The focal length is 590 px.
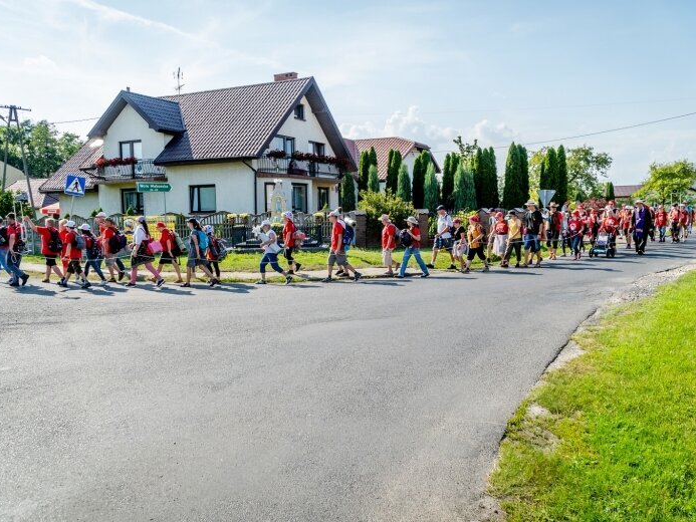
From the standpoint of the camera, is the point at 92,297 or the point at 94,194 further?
the point at 94,194

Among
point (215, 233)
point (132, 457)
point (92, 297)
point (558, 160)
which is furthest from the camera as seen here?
point (558, 160)

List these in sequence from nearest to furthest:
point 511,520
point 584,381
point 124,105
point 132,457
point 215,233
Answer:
point 511,520 < point 132,457 < point 584,381 < point 215,233 < point 124,105

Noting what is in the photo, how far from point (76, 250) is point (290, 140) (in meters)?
18.4

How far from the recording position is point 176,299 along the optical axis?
40.1ft

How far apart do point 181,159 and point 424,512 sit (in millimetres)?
27300

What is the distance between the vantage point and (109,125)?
31.3 metres

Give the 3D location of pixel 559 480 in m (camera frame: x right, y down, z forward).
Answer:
(1.52, 1.57, 4.19)

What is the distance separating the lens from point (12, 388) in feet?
20.4

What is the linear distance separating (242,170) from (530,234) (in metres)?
16.0

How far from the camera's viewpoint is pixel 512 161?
36451mm

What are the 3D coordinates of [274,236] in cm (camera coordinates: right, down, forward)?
(-184, -62, 1472)

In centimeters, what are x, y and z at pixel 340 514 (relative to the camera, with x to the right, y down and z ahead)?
(-5, 164, 379)

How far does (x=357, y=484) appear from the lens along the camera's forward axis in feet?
13.6

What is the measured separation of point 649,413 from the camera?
5.34 metres

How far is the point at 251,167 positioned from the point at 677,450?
2525cm

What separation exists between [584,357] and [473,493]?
3.56 m

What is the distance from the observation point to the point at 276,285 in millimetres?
14597

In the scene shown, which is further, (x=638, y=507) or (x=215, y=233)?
(x=215, y=233)

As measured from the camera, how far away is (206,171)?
29.4 meters

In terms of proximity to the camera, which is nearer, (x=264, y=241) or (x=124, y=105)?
(x=264, y=241)

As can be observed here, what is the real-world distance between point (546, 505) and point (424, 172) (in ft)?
112

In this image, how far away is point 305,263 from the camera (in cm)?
1883
